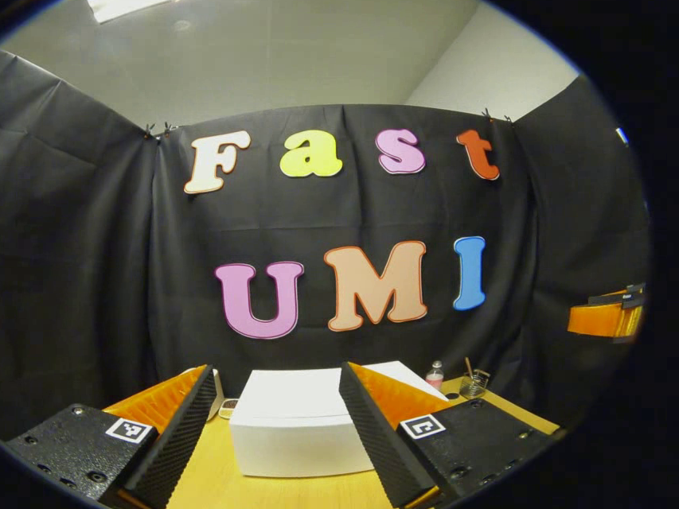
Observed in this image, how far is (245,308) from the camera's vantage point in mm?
815

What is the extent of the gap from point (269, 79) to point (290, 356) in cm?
214.6

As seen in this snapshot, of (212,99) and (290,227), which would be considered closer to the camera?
(290,227)

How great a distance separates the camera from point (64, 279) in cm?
37.9

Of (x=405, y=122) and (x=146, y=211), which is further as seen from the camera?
(x=405, y=122)

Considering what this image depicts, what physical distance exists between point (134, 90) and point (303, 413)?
8.350ft

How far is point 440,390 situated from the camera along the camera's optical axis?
81.6 cm

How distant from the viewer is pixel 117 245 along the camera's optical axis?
630 mm

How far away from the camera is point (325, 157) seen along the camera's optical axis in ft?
2.996

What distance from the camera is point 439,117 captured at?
3.197 ft

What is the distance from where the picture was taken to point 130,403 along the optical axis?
2.61 inches

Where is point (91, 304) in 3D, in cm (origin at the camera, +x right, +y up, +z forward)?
(-71.7, -18.1, 47.4)

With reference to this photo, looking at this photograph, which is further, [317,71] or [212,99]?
[317,71]

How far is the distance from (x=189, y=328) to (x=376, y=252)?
2.465 ft

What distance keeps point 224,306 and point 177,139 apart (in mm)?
927

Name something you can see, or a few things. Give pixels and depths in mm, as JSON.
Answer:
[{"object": "little bottle", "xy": [435, 374], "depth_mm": 787}, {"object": "stick", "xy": [468, 365], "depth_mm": 761}, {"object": "microwave", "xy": [292, 428], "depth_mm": 344}]

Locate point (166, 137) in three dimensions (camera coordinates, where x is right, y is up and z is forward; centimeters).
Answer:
(-81.0, 67.7, 92.1)

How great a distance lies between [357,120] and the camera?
37.83 inches
